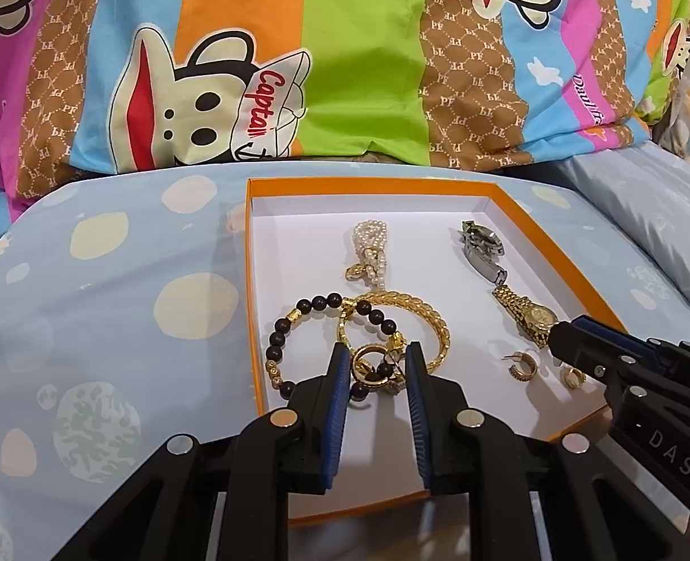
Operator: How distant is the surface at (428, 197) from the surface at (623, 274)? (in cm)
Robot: 20.5 centimetres
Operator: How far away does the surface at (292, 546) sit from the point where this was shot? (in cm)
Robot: 10.3 centimetres
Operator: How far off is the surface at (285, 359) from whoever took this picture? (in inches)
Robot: 6.5 inches
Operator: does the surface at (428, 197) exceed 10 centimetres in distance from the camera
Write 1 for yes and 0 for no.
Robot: 1
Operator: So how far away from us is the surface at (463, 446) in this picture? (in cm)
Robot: 7.1 centimetres
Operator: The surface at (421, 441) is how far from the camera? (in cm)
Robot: 7.8 centimetres
